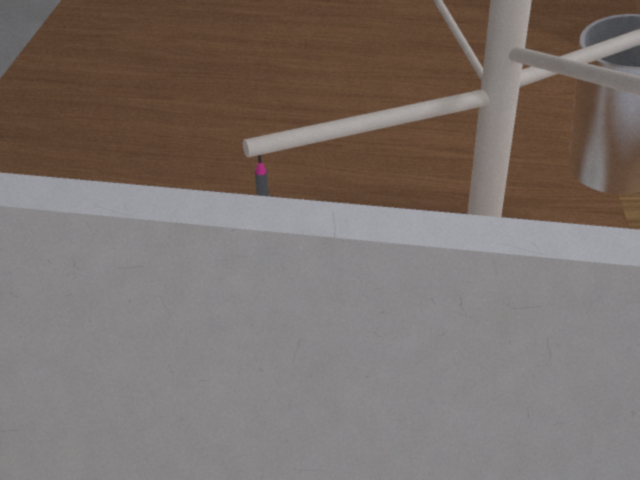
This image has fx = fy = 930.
Comparing the point at (620, 80) and the point at (376, 263), the more distant object is the point at (620, 80).
Comparing the point at (502, 137) and the point at (302, 88), the more distant object is the point at (302, 88).
Comparing the point at (304, 398) and the point at (527, 177), the more distant object is the point at (527, 177).
The point at (41, 375) sits 43.0 centimeters from the camera.
